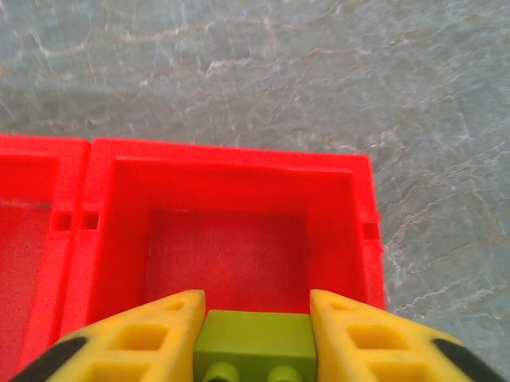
How far must I translate sideways so my jaws align with the lime green lego @ x=245, y=346, in centimeters?
Left 0.4 cm.

